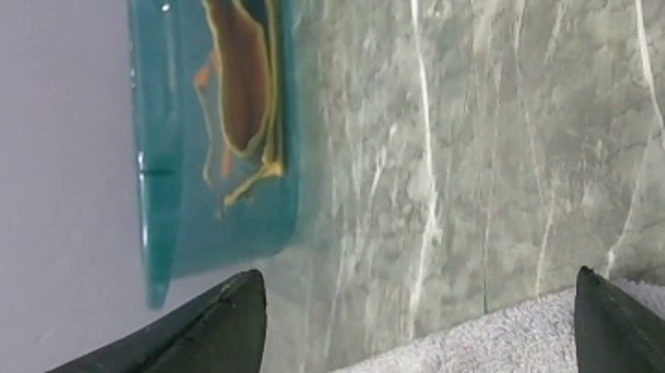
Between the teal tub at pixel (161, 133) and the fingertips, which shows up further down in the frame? The fingertips
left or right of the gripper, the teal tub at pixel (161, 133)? Left
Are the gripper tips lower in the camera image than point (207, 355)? No
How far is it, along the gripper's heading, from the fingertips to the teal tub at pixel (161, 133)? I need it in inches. 6.8 inches
